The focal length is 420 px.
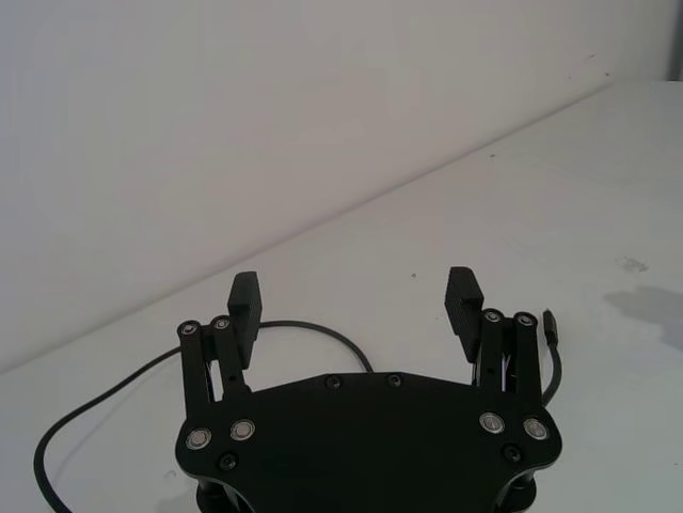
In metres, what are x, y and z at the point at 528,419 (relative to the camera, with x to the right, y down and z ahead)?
(0.050, 0.046, 0.113)

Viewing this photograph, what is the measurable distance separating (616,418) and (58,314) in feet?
1.636

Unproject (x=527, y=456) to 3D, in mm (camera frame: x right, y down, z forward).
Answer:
(46, 51, 104)

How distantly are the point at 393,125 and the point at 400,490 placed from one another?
1.650 ft

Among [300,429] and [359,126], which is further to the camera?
[359,126]

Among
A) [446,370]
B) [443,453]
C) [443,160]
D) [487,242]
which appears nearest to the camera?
[443,453]

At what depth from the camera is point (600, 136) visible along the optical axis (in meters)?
0.570

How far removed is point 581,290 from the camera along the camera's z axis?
37.6 centimetres

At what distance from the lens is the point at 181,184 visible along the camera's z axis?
0.434 m

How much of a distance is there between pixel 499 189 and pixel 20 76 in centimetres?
50.2

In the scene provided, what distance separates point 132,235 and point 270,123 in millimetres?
186

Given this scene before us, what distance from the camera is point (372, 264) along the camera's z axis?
0.466 m

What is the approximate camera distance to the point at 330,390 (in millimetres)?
121

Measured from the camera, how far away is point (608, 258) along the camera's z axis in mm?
399

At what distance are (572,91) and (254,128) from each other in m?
0.530

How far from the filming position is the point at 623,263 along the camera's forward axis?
0.390 meters

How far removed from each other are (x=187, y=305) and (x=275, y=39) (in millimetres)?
298

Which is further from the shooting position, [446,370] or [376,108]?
[376,108]

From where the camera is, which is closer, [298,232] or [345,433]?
[345,433]

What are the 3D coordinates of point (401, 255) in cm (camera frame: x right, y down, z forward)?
(6.5, 0.7, 46.7)

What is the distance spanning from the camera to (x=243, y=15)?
0.405m

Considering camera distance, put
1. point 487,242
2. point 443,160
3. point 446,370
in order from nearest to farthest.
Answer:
point 446,370, point 487,242, point 443,160

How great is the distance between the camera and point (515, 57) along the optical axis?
0.582m
